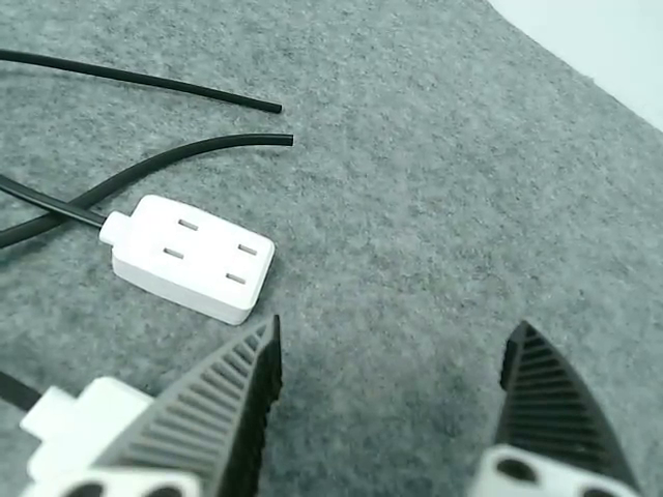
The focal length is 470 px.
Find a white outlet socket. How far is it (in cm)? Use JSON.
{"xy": [192, 254], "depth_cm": 15.7}
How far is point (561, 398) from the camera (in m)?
0.094
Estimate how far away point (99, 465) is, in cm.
7.5
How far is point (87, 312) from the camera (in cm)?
15.6
